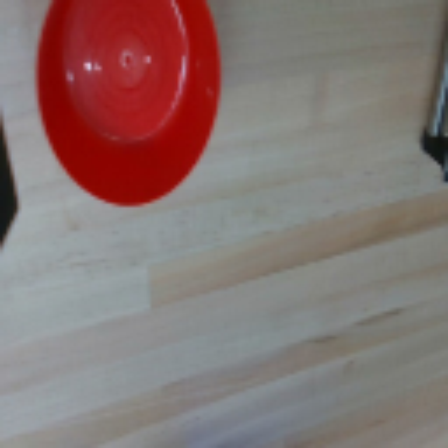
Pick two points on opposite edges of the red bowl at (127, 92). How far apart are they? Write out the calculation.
Physical size ≈ 11.6 cm
Opposite edges: (40, 103), (215, 103)
Apparent size = 215 − 40 = 175 px
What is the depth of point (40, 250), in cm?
33.9
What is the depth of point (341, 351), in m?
0.523
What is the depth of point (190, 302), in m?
0.413
